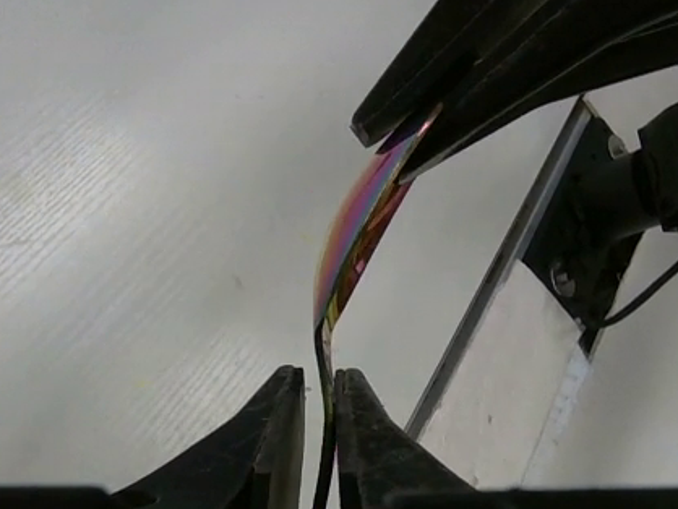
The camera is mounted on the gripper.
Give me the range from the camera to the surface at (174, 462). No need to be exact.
~9 cm.
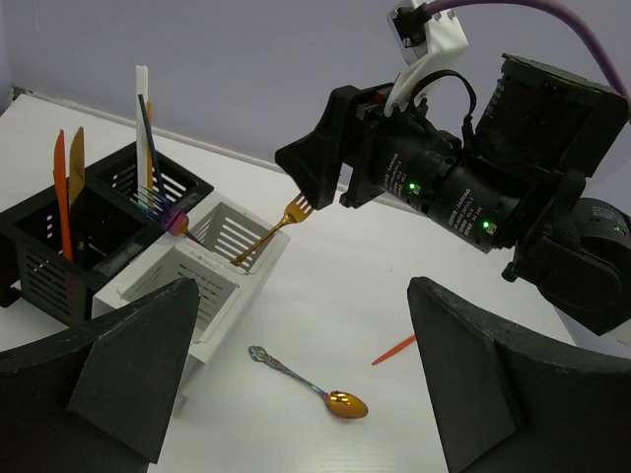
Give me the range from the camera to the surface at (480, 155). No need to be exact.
~24 cm.
